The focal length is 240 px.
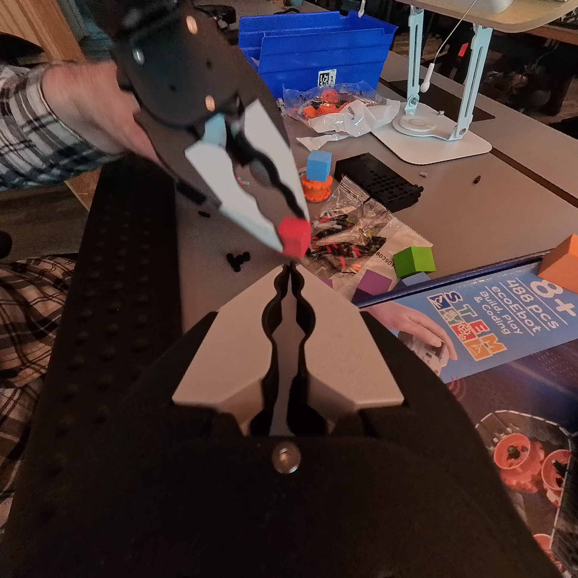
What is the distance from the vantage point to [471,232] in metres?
0.292

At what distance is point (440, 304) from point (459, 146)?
1.280ft

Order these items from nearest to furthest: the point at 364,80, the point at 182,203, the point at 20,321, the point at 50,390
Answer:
the point at 50,390 → the point at 20,321 → the point at 182,203 → the point at 364,80

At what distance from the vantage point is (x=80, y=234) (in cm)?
134.6

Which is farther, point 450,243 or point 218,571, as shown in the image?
point 450,243

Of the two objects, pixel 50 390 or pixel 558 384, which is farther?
pixel 50 390

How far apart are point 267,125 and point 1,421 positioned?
0.322 metres

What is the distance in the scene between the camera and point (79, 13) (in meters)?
3.882

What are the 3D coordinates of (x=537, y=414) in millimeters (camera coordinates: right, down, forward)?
(130, 65, 127)

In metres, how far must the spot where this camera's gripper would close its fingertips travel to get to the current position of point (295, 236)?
0.065

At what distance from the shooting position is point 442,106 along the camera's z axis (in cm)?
51.0

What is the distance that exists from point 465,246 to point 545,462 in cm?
22.6

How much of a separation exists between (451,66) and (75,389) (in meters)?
3.097

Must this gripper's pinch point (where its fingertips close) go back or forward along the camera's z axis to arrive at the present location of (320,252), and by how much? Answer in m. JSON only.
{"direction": "forward", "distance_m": 0.115}

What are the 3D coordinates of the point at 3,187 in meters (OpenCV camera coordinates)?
(-0.326, -0.116, 0.276)

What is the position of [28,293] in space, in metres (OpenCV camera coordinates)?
(-0.301, 0.005, 0.280)

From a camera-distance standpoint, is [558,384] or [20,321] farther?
[20,321]

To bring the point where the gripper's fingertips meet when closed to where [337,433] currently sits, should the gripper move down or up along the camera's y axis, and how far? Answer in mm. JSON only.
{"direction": "down", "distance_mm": 49}

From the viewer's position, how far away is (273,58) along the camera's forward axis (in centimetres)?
46.4

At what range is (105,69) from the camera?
178 millimetres

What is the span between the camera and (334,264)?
0.260m

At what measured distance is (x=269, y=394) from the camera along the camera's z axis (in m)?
0.076

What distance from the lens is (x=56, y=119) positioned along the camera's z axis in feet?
0.690

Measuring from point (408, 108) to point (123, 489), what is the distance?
2.115 feet

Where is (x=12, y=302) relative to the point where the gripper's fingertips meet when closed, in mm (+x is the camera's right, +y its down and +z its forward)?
(-288, 28, 100)

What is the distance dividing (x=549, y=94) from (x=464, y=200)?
318.7cm

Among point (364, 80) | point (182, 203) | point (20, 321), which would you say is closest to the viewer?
point (20, 321)
